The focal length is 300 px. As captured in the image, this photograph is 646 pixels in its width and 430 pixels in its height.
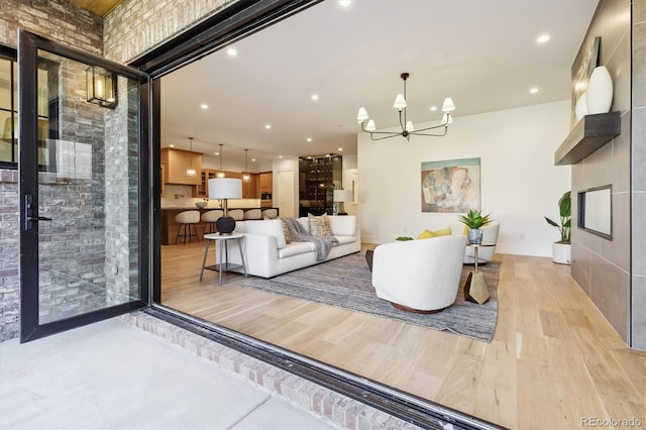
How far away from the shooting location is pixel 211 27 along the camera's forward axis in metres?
2.00

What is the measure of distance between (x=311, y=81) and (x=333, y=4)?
5.25 ft

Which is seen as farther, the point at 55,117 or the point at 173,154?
the point at 173,154

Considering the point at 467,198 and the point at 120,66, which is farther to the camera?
the point at 467,198

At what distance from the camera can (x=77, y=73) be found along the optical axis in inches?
93.4

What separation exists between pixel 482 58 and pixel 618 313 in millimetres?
2959

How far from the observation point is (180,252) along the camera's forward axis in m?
5.99

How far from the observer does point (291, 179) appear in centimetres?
1095

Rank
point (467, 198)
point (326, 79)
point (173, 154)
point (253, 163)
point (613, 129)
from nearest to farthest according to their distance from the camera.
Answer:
point (613, 129), point (326, 79), point (467, 198), point (173, 154), point (253, 163)

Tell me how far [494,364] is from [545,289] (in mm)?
2209

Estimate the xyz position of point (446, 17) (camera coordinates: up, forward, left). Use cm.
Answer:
(185, 277, -116)

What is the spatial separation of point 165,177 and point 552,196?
9.52 meters

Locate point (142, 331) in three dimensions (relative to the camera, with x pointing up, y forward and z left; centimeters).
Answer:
(-95, 242, 147)

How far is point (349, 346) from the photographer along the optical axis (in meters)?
2.07

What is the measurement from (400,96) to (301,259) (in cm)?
262

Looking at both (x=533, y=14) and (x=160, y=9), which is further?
(x=533, y=14)

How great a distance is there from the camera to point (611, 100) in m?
2.31

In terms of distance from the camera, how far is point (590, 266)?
3021 millimetres

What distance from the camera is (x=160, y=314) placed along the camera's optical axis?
2512mm

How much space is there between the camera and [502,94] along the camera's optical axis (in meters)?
4.76

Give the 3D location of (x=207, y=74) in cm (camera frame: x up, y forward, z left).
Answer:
(187, 392, 153)

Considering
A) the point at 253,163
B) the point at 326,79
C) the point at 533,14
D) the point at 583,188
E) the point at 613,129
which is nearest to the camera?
the point at 613,129

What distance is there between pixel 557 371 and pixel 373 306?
1433mm
